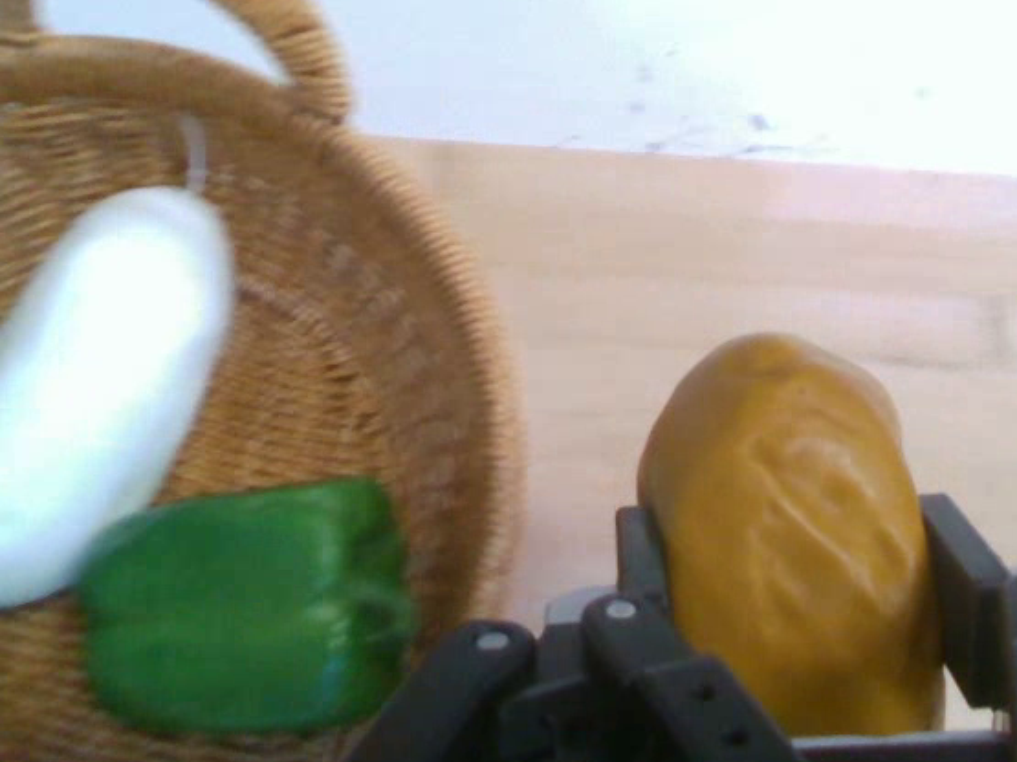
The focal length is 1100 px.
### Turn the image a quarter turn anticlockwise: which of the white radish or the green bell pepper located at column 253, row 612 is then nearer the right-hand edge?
The green bell pepper

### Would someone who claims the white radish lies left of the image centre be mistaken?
No

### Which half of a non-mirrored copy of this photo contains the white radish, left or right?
Left

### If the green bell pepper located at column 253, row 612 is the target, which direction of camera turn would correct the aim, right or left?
Left

